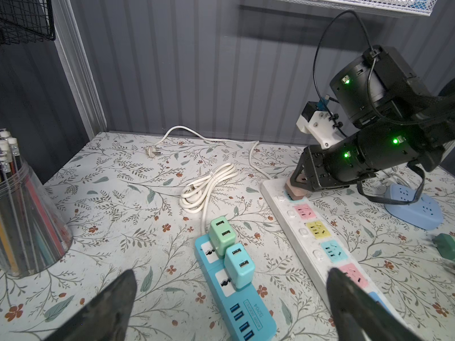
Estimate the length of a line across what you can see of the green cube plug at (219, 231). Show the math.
Physical size ≈ 4.3 cm
Edge pixels: (213, 219), (228, 246)
Apparent size = √((228 - 213)² + (246 - 219)²) = 31 px
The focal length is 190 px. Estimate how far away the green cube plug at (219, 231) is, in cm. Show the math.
Distance from the camera = focal length × physical size / apparent size = 190 × 4.3 / 31 = 26.4 cm
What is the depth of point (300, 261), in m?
0.337
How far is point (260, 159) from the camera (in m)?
0.570
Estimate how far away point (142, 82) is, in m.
0.573
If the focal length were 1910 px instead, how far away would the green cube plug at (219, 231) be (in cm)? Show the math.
Distance from the camera = focal length × physical size / apparent size = 1910 × 4.3 / 31 = 264.9 cm
